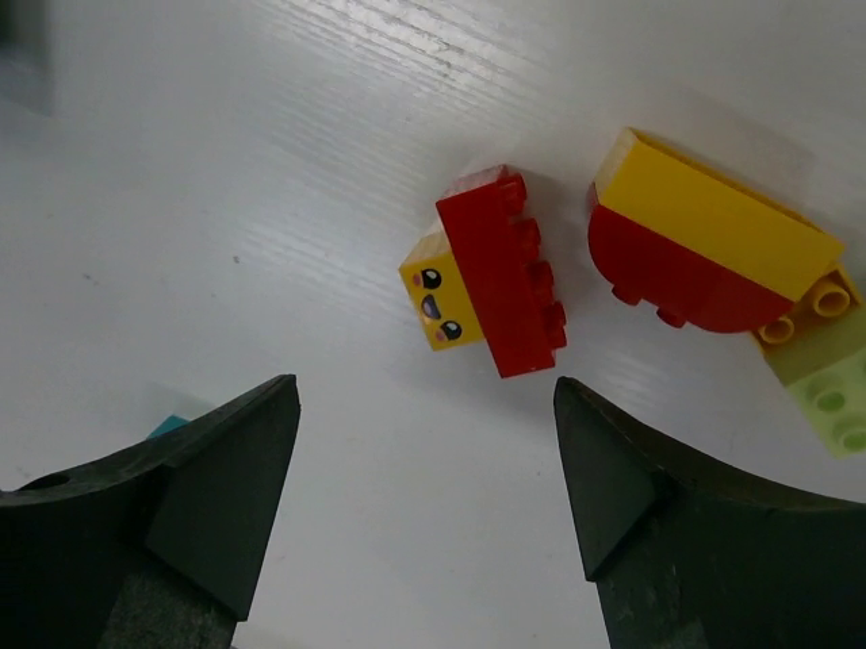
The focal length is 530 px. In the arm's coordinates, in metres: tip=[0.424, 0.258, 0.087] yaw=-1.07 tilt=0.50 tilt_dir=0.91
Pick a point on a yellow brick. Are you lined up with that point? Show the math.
Yellow brick: at (659, 188)
Going straight down, the gripper lands at: (447, 340)
Offset right in the picture ≈ 0.058 m
Offset up in the picture ≈ 0.052 m
Picture right, in the arm's axes = (cos(yaw), sin(yaw)) = (cos(-1.07), sin(-1.07)) = (0.480, -0.877)
Picture up, in the arm's axes = (-sin(yaw), cos(yaw)) = (0.877, 0.480)
Move = offset right * picture right + offset up * picture up = 0.058 * (0.480, -0.877) + 0.052 * (0.877, 0.480) = (0.073, -0.026) m
Target = tip + move = (0.424, 0.258) + (0.073, -0.026) = (0.497, 0.232) m
Length of the move = sqrt(0.073^2 + (-0.026)^2) = 0.077 m
Lined up (within 0.02 m)? 0.077 >= 0.02, so no
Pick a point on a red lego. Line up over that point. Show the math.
Red lego: at (647, 267)
Going straight down, the gripper lands at: (447, 340)
Offset right in the picture ≈ 0.059 m
Offset up in the picture ≈ 0.030 m
Picture right, in the arm's axes = (cos(yaw), sin(yaw)) = (cos(-1.07), sin(-1.07)) = (0.480, -0.877)
Picture up, in the arm's axes = (-sin(yaw), cos(yaw)) = (0.877, 0.480)
Move = offset right * picture right + offset up * picture up = 0.059 * (0.480, -0.877) + 0.030 * (0.877, 0.480) = (0.055, -0.037) m
Target = tip + move = (0.424, 0.258) + (0.055, -0.037) = (0.479, 0.221) m
Length of the move = sqrt(0.055^2 + (-0.037)^2) = 0.066 m
Already lined up (within 0.02 m)? 0.066 >= 0.02, so no
